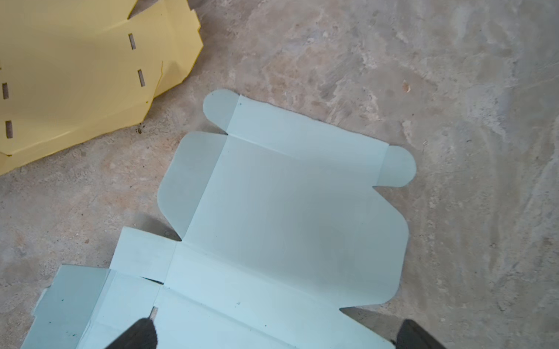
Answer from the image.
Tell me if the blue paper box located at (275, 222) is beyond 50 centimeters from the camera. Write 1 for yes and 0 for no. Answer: 0
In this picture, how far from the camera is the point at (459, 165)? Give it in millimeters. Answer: 227 millimeters
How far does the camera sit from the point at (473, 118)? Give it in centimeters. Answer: 23.8 centimeters
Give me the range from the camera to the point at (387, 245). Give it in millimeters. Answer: 211 millimeters
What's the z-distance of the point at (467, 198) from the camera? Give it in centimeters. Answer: 22.0 centimeters
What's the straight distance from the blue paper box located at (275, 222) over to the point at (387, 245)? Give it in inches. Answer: 3.9 inches
